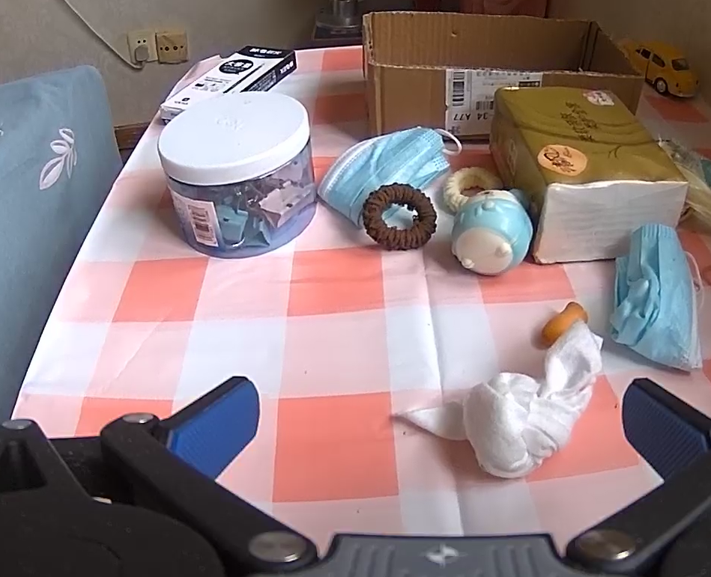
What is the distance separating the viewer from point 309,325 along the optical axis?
0.308 metres

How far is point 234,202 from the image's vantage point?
0.326m

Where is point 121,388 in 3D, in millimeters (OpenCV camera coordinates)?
(-129, 55, 283)

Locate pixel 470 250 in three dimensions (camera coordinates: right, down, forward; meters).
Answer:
(0.064, -0.021, 0.307)

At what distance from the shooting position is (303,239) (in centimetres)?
36.3

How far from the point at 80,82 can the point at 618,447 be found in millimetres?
938

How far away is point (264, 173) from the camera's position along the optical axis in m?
0.320

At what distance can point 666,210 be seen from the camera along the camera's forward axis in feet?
0.979

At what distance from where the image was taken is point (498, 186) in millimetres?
373

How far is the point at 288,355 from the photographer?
0.293m

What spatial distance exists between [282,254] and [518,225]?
14.8 centimetres

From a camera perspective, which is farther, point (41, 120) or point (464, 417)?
point (41, 120)

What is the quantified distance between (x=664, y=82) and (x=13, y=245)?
2.799 feet

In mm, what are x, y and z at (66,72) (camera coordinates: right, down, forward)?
(-516, -356, 823)

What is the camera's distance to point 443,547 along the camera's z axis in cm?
6.2

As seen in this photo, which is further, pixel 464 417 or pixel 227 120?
pixel 227 120

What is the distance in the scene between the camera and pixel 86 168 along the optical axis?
87.3 centimetres

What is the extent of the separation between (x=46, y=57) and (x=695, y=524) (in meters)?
1.715

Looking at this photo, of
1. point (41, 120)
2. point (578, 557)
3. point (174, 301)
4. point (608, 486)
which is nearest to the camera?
point (578, 557)

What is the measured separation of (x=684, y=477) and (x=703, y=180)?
1.112ft

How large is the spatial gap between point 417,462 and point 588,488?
0.253 feet

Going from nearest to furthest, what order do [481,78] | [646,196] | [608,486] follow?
[608,486] → [646,196] → [481,78]
